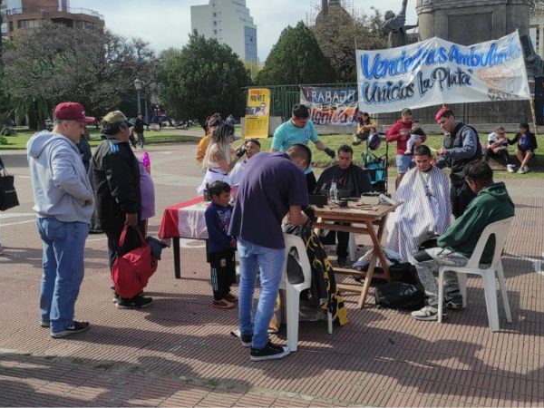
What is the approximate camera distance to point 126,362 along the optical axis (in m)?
4.67

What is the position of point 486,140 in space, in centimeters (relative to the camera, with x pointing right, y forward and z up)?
(660, 1848, 194)

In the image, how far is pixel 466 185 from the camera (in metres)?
6.98

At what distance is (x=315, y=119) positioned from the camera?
75.9ft

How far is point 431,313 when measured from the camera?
5554 millimetres

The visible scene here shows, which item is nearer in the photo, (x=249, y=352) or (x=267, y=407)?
(x=267, y=407)

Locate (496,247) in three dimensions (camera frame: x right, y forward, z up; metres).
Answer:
(1.94, 5.18, -0.37)

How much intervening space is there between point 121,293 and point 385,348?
8.55 feet

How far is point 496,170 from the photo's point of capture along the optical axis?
16.9m

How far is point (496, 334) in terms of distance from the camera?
202 inches

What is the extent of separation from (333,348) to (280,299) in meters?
0.67

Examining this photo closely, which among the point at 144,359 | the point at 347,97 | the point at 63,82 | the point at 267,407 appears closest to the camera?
the point at 267,407

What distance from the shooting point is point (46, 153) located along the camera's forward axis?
5.03 m

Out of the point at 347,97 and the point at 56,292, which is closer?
the point at 56,292

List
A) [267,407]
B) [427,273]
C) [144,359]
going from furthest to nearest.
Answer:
[427,273] > [144,359] > [267,407]

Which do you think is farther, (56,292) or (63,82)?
(63,82)

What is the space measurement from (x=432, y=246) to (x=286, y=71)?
36.5 metres

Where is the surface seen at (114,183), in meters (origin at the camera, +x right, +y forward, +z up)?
(-1.46, 5.57, 0.19)

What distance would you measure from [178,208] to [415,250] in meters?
2.71

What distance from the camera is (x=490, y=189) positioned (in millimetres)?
5233

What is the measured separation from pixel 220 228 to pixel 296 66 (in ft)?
119

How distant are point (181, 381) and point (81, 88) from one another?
40.0 metres

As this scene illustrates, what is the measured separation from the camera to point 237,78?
42820 millimetres
